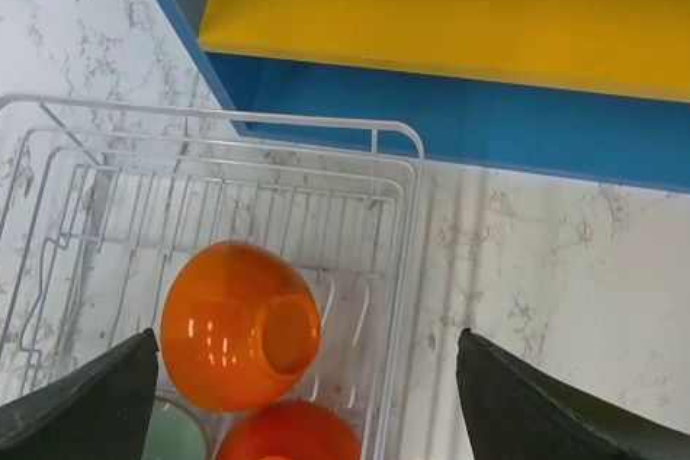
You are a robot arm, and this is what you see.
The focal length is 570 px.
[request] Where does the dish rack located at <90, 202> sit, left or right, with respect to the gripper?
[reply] left
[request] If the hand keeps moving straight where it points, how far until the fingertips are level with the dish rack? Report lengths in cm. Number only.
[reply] 28.9
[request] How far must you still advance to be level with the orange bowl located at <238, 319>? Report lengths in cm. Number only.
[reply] 11.5
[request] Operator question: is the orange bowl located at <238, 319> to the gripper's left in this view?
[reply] yes
